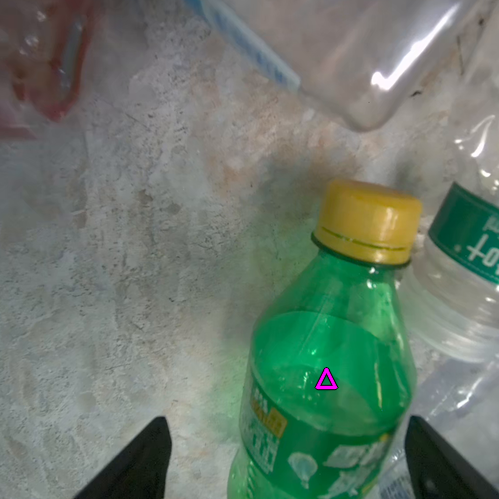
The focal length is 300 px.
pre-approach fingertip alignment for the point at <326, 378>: 13 mm right / 18 mm up
